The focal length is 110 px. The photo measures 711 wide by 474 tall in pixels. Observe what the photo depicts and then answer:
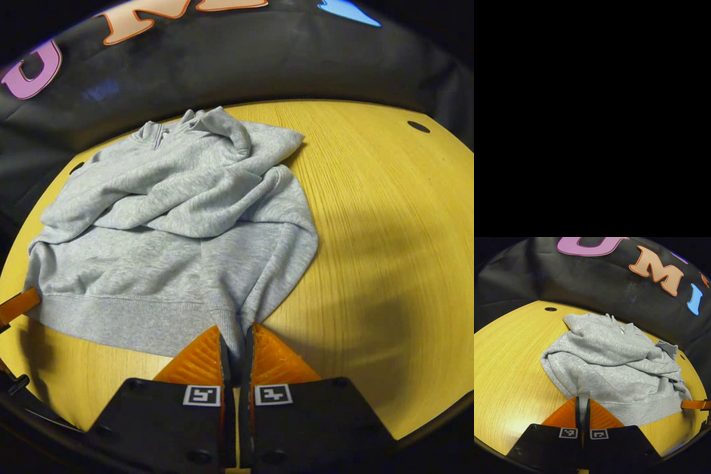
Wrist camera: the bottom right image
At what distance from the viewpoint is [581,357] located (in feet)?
0.626

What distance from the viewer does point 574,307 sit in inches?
18.04

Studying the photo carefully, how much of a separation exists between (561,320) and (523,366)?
0.228 m

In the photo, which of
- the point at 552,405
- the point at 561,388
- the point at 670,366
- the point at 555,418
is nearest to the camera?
the point at 555,418

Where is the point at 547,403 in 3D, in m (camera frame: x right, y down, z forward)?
(-0.061, 0.076, 0.122)

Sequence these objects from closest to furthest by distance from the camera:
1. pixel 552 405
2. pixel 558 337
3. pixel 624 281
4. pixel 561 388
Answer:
pixel 552 405 < pixel 561 388 < pixel 558 337 < pixel 624 281

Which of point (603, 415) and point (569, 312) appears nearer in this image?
point (603, 415)

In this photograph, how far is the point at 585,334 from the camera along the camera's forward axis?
199mm

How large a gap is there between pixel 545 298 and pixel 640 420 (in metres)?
0.622

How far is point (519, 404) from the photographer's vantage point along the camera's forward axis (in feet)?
0.338

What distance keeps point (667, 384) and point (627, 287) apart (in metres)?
0.479

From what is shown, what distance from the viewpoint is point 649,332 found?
1.793 feet

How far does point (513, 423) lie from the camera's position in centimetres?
7.7

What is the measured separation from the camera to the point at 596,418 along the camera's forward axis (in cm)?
8.9

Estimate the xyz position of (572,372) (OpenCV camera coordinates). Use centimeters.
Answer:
(-3.1, 2.9, 15.6)

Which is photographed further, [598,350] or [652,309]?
[652,309]

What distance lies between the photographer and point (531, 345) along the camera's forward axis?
0.636 feet

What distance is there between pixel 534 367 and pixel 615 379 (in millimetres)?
148

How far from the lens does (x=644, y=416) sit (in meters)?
0.135

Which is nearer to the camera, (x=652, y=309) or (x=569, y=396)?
(x=569, y=396)

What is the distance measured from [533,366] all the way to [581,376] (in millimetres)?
85

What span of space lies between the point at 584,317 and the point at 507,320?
0.855ft

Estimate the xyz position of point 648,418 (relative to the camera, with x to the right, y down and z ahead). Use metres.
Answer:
(0.100, 0.122, 0.134)
